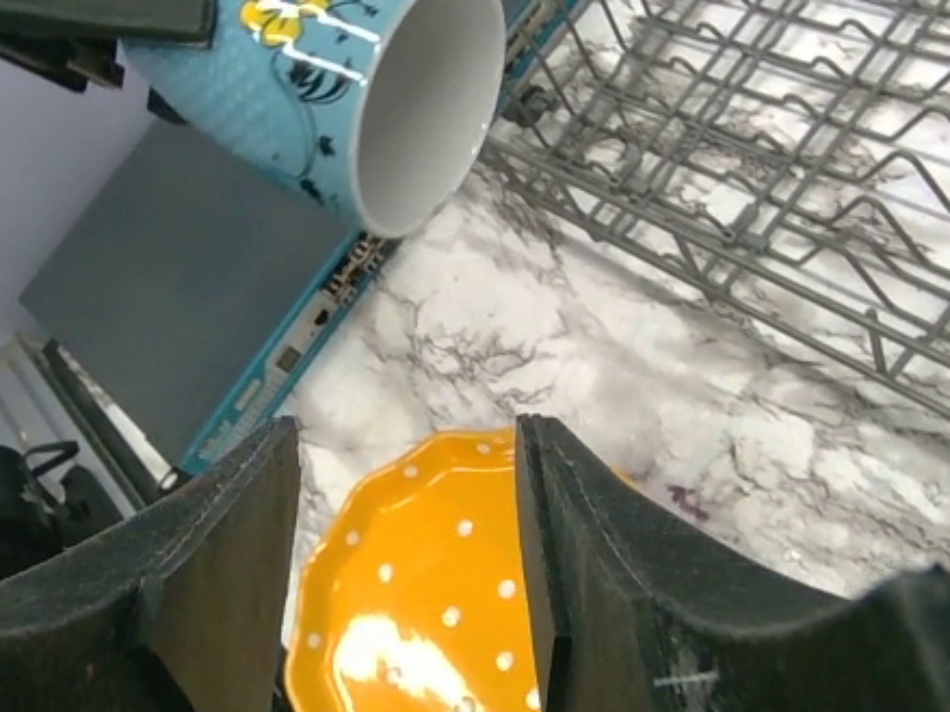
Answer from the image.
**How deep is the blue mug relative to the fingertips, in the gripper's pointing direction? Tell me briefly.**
Estimated 0.107 meters.

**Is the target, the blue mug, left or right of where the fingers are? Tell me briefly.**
Going by the photo, left.

